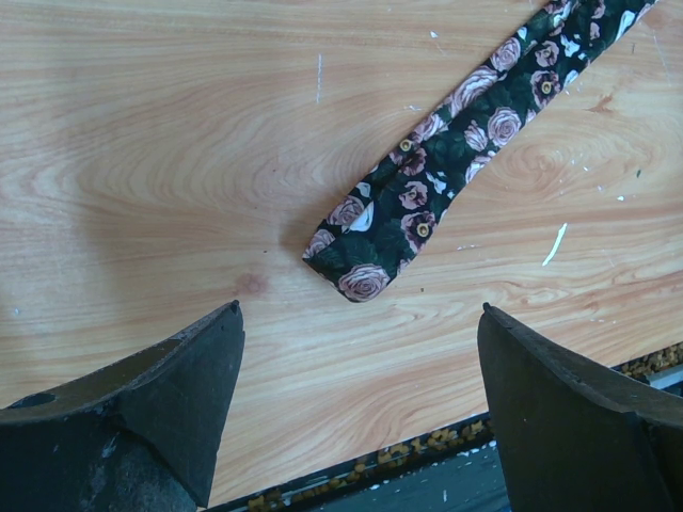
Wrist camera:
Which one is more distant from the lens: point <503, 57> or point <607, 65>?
point <607, 65>

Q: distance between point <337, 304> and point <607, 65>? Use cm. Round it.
24

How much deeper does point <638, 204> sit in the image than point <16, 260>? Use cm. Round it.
15

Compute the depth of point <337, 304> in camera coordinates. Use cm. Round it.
25

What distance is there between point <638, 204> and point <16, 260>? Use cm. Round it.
39

